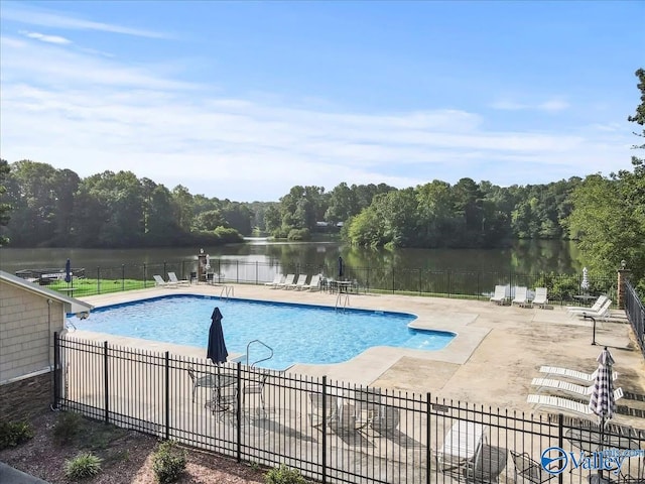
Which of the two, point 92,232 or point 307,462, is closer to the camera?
point 307,462

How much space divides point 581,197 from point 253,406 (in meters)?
29.5

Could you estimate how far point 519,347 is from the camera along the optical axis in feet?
44.4

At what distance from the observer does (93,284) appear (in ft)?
92.9

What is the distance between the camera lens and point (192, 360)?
11.3 m

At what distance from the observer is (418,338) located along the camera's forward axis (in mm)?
16375

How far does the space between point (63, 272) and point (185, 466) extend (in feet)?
81.7

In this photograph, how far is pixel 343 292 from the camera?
2398 centimetres

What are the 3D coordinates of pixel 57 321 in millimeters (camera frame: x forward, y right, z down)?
(9828, -5164, 1544)

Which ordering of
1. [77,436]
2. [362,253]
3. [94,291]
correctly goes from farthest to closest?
1. [362,253]
2. [94,291]
3. [77,436]

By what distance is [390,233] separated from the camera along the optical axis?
76.5 m

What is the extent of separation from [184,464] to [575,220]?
29.4 metres

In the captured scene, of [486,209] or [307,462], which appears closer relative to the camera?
[307,462]

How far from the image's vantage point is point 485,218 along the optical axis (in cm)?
7875

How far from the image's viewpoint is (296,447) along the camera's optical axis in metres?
7.55

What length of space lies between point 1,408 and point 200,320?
11.2m

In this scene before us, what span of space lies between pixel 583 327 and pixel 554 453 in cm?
1022

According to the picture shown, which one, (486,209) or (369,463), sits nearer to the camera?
(369,463)

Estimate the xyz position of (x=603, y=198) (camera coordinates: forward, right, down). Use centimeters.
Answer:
(2628, 1465, -229)

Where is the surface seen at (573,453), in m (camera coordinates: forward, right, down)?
(6.93, 3.46, 2.91)

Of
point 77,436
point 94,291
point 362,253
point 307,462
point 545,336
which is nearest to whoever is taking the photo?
point 307,462

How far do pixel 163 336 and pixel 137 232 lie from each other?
6435cm

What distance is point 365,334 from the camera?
17.5m
